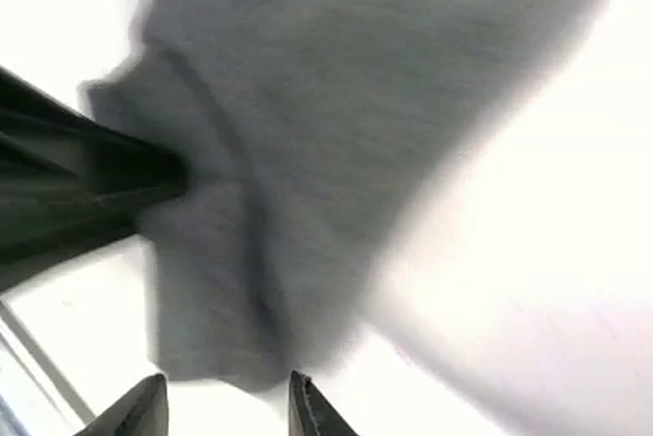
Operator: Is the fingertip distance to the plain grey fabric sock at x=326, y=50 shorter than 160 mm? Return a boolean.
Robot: true
